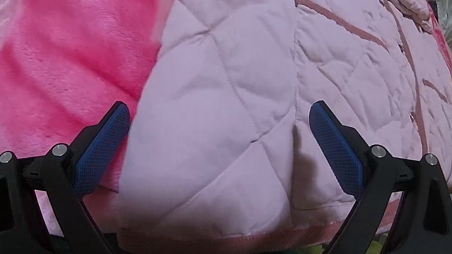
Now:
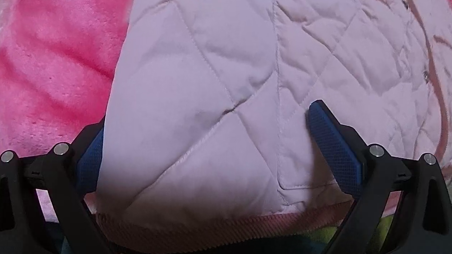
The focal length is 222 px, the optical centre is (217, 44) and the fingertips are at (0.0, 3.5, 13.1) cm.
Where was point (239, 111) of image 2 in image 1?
[263, 141]
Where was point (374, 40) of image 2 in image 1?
[375, 82]
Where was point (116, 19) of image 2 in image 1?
[143, 37]
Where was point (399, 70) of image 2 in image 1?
[391, 110]
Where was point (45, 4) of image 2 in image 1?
[61, 4]
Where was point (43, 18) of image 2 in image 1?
[58, 21]
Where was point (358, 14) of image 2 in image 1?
[363, 58]
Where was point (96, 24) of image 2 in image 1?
[119, 38]
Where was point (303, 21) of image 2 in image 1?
[319, 62]
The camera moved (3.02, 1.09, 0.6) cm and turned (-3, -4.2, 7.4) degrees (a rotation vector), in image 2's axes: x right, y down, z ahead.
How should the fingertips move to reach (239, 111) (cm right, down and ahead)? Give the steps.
Same point in image 1: (263, 141)
Lens distortion: too large to triangulate
Depth by eye ≈ 10.2 cm
Right of the camera = (x - centre x) * depth / focal length = (239 - 217) * 10.2 / 222 = 1.0 cm
Down from the camera = (y - centre y) * depth / focal length = (111 - 44) * 10.2 / 222 = 3.1 cm
Offset = (right, down, depth) - fingertips = (1.0, 3.1, 10.2) - (0.0, 3.5, 13.1) = (1.0, -0.4, -2.9) cm
If I closed now, would that point be between the fingertips? maybe
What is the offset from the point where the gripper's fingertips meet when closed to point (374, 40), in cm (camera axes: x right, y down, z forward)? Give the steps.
Same point in image 1: (375, 82)
Lens distortion: too large to triangulate
Depth by eye ≈ 14.8 cm
Right of the camera ≈ 12.8 cm
Down from the camera ≈ -0.3 cm
Offset = (right, down, depth) - fingertips = (12.8, -0.3, 14.8) - (0.0, 3.5, 13.1) = (12.8, -3.8, 1.7) cm
If I closed now, would that point be between the fingertips? no
